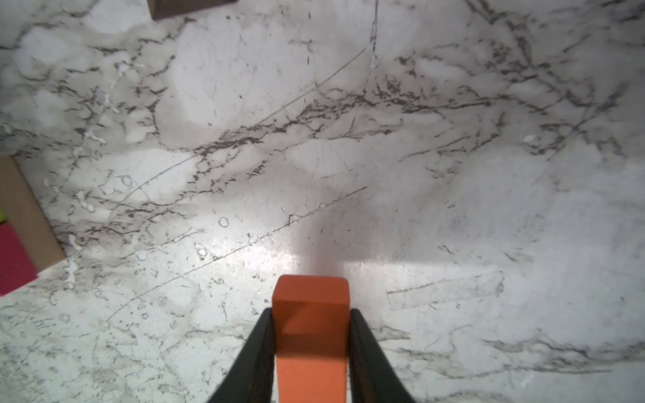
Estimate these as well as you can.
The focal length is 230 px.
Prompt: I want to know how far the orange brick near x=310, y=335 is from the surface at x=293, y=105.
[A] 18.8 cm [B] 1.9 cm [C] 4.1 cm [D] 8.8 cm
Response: [D]

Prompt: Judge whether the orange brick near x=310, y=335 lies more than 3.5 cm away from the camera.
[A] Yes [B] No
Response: [A]

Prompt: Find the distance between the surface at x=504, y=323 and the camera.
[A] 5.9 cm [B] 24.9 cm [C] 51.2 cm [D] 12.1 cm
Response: [D]

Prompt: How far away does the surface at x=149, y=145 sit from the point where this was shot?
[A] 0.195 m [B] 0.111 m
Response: [B]

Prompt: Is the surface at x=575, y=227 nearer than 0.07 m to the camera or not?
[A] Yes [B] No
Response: [B]

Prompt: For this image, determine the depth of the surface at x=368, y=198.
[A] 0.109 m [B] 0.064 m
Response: [A]

